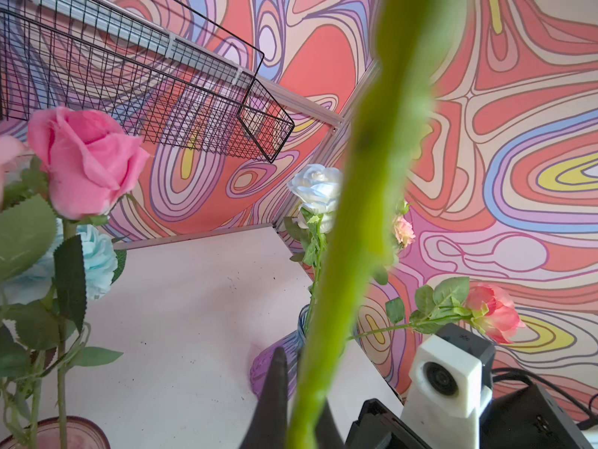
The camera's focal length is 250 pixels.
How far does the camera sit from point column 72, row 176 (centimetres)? 12.3 cm
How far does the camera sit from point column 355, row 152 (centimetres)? 8.6 cm
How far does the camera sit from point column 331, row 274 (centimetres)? 9.0 cm
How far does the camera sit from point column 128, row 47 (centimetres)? 38.0 cm
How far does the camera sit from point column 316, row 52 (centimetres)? 61.9 cm
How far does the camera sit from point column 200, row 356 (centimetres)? 52.7 cm
